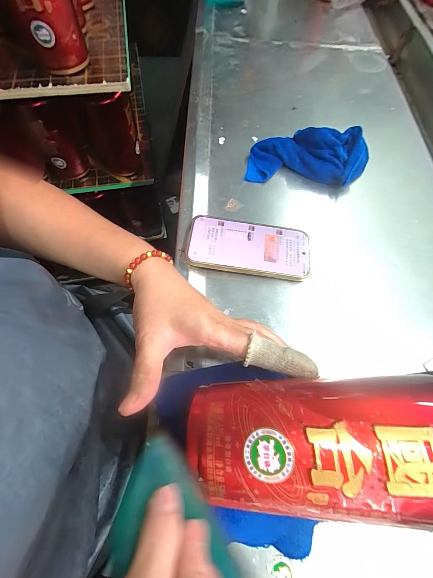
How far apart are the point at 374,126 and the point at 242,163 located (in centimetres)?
26.5

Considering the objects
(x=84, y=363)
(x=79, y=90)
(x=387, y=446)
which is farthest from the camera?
(x=79, y=90)

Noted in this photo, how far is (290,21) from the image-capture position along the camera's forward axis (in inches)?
24.31

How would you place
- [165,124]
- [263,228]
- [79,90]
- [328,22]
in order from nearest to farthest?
[263,228], [79,90], [328,22], [165,124]

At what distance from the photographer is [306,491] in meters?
0.143

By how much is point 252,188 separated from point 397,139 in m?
0.272

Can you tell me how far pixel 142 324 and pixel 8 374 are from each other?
0.086 meters

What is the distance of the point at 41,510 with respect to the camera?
15.7cm

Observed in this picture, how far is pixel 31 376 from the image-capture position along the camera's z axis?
162mm

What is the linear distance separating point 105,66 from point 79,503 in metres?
0.570

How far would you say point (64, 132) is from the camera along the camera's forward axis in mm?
567

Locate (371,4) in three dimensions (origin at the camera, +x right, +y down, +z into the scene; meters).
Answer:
(0.353, -0.646, 0.590)

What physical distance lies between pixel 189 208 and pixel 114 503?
0.353 meters

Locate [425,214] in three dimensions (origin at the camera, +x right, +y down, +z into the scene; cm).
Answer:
(30.5, -10.9, 37.9)

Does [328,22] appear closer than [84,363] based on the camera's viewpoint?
No

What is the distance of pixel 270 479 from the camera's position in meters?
0.147

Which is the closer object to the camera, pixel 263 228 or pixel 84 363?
pixel 84 363

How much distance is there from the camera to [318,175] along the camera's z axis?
0.397 metres

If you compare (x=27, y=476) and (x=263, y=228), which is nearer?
(x=27, y=476)

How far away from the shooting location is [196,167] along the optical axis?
0.406m

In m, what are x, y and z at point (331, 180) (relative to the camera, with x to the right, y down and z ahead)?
(0.175, -0.164, 0.393)

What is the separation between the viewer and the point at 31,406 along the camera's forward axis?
15.9cm

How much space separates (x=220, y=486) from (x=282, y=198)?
0.362 metres
